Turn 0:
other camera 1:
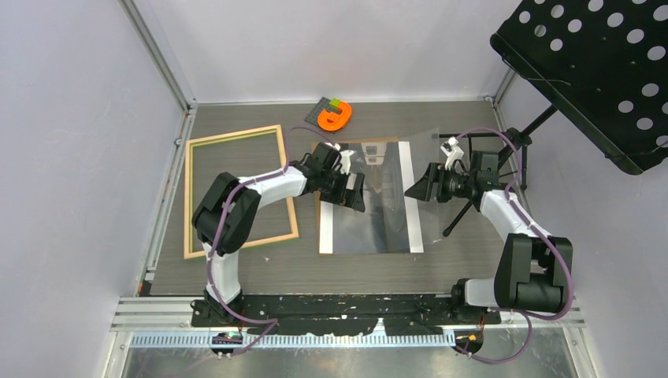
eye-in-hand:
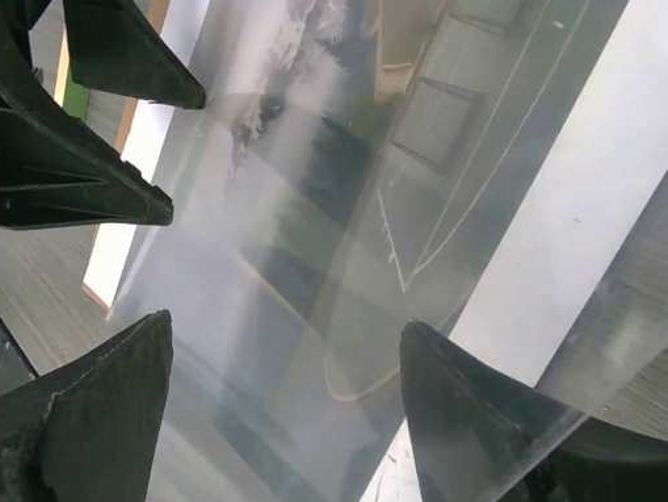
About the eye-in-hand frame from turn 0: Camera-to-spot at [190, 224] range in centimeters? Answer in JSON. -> {"result_cm": 34.0}
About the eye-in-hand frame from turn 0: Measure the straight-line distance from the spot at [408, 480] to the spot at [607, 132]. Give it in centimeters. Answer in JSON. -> {"result_cm": 16.1}
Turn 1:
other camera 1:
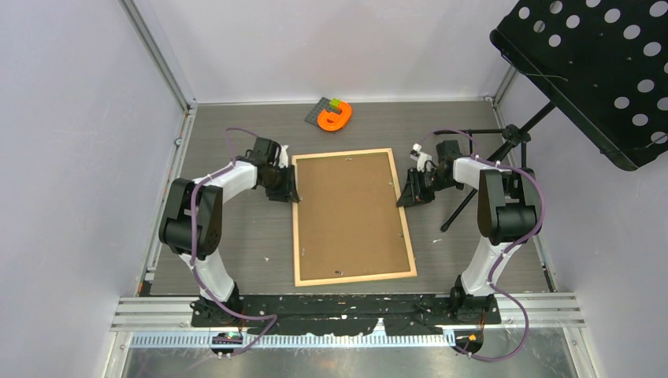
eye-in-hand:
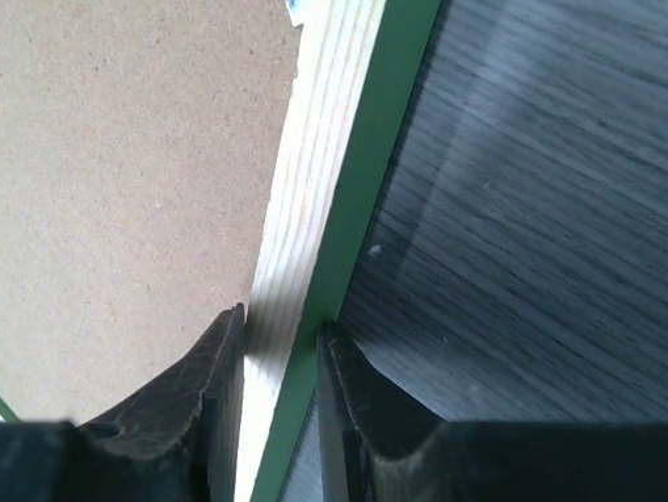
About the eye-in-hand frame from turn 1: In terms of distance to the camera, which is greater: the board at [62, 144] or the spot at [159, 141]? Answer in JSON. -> {"result": "board at [62, 144]"}
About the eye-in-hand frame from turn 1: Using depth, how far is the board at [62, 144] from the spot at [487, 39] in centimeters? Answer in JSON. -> {"result_cm": 14.6}
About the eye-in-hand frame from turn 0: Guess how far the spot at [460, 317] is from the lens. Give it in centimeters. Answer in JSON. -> {"result_cm": 23.7}
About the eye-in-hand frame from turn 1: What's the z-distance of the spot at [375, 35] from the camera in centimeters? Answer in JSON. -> {"result_cm": 10.0}
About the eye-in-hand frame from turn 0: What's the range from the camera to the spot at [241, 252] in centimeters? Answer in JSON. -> {"result_cm": 31.4}
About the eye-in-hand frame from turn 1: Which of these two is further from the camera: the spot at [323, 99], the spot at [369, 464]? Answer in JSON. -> {"result": "spot at [323, 99]"}
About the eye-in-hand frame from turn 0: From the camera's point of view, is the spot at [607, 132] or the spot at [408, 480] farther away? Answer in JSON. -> {"result": "spot at [408, 480]"}
